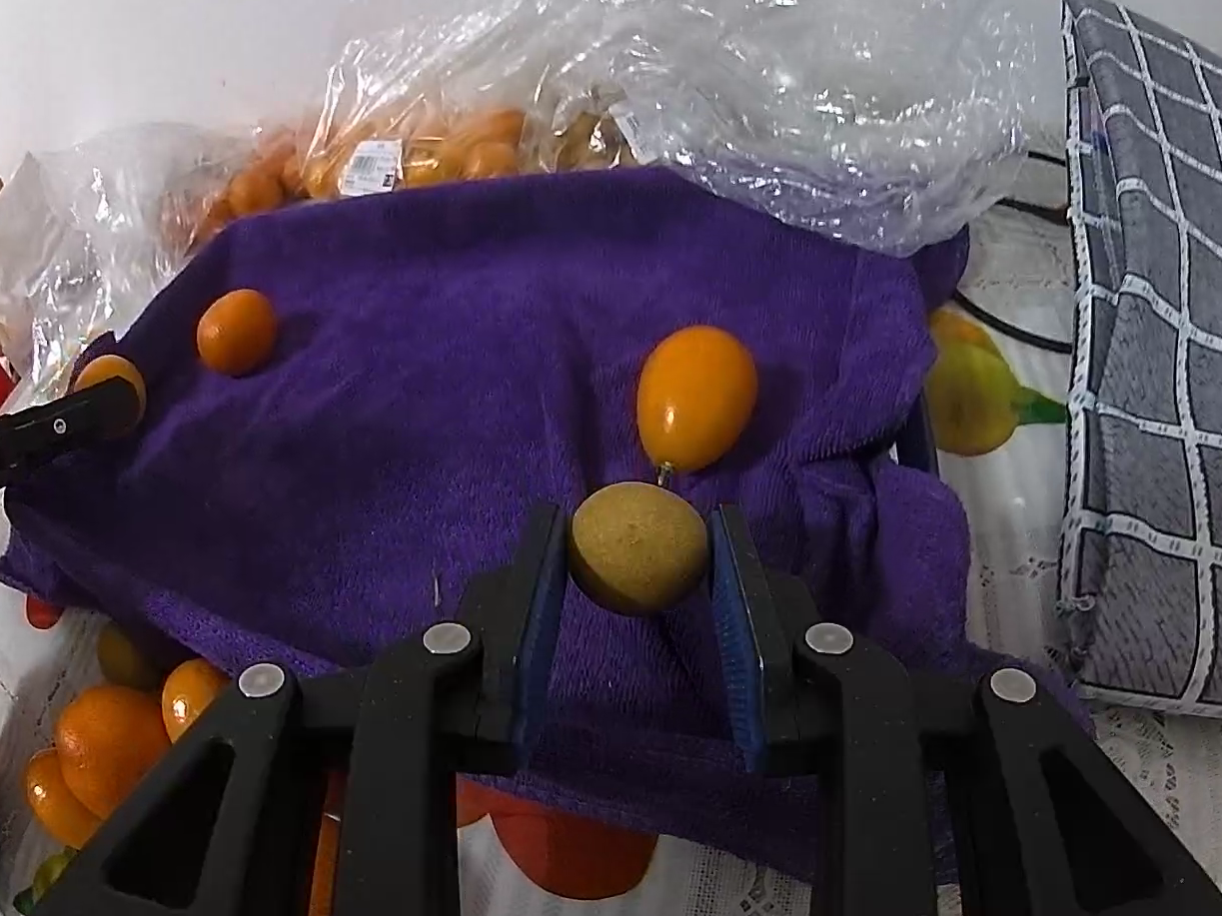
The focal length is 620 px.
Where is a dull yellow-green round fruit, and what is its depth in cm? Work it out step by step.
Position in the image: (638, 547)
Opposite edges: (639, 481), (639, 616)
Apparent span = 616 - 481 = 135 px
Actual span ~ 2.5 cm
Depth = focal length * actual span / apparent span = 620 * 2.5 / 135 = 11.5 cm
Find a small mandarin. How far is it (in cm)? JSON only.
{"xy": [237, 330], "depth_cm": 22.4}
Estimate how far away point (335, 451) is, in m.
0.193
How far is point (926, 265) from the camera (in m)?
0.183
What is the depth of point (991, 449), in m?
0.161
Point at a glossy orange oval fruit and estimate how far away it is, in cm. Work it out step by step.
Position in the image: (696, 398)
Opposite edges: (697, 325), (697, 471)
Apparent span = 471 - 325 = 146 px
Actual span ~ 3.9 cm
Depth = focal length * actual span / apparent span = 620 * 3.9 / 146 = 16.6 cm
